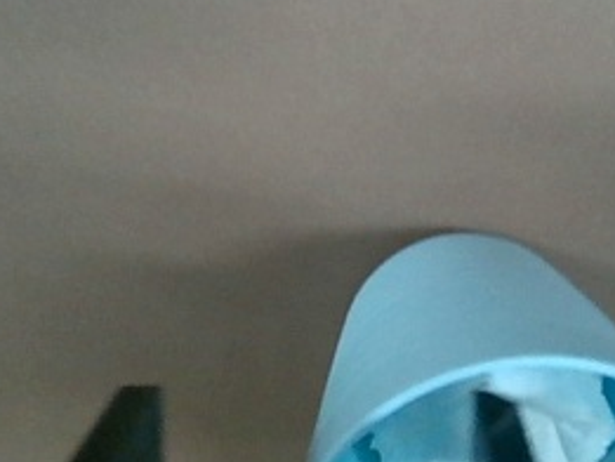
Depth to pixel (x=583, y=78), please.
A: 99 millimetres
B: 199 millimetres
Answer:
B
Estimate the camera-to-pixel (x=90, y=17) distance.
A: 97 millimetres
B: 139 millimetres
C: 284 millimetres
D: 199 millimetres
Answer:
D
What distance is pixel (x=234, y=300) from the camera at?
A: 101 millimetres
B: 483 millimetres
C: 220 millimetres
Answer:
C
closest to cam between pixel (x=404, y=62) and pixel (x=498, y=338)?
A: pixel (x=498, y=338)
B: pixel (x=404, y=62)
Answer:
A
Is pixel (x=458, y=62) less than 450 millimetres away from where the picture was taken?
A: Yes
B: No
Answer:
A
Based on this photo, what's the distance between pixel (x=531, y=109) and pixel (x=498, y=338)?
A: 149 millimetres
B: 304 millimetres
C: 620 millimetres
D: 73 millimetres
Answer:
D
